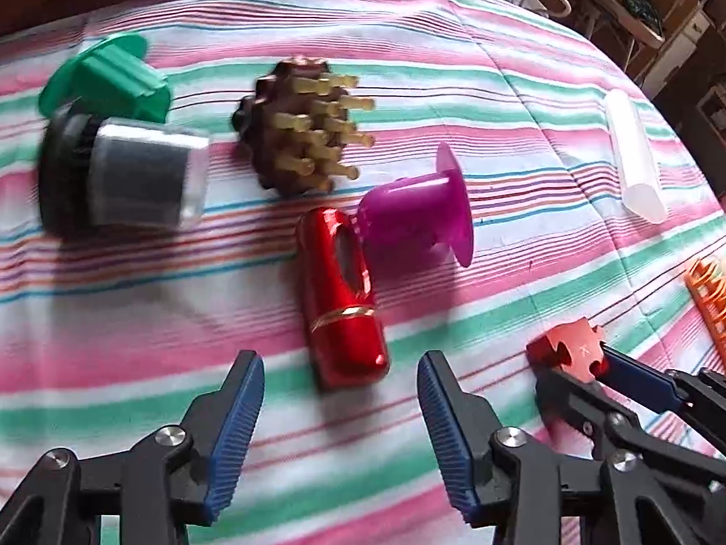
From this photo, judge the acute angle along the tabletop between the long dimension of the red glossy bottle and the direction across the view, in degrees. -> 79
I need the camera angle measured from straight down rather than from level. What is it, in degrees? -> 31
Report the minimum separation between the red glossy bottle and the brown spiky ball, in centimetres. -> 1.3
